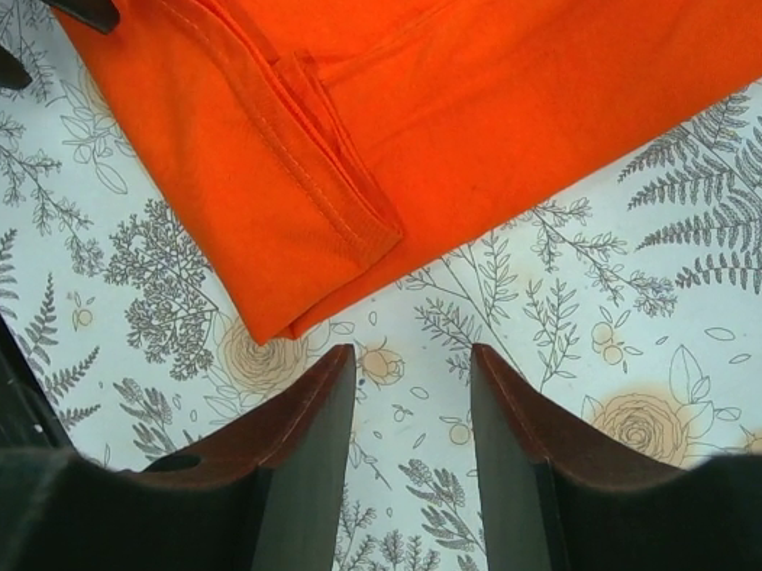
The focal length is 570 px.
Forward distance along the gripper's pointing direction, fingertips to the fabric at [344, 100]?
A: 139 mm
B: 223 mm
C: 358 mm
D: 87 mm
A
Which side would I find the fabric at [344, 100] on relative to my fingers, left or right?
A: left
B: right
A
